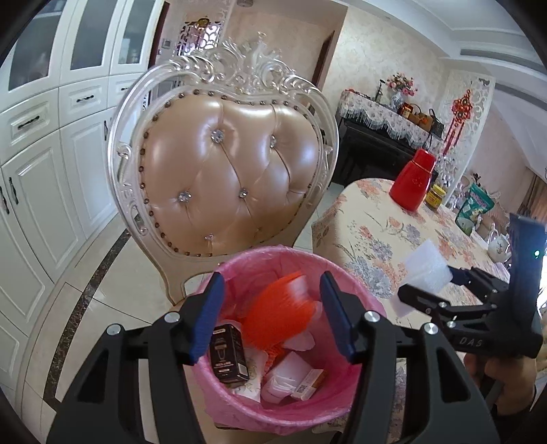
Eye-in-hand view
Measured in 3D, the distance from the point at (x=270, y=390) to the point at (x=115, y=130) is 47.4 centimeters.
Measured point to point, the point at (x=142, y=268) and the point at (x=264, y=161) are 102.8 centimeters apart.
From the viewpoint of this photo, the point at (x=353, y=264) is 37.5 centimeters away.
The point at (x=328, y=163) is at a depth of 54.3 centimeters.
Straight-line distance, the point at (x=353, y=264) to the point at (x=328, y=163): 29.4 centimeters.
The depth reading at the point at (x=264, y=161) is 42.2 centimeters.
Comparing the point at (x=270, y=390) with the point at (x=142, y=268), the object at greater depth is the point at (x=142, y=268).
